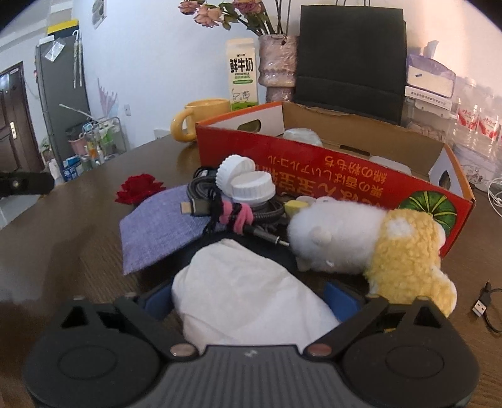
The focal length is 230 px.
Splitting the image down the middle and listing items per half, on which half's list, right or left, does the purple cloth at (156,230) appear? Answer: left
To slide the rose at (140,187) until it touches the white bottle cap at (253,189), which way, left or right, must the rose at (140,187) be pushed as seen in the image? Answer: right
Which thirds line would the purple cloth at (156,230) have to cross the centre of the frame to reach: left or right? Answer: right
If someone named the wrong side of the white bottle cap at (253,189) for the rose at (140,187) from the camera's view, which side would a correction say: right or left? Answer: left
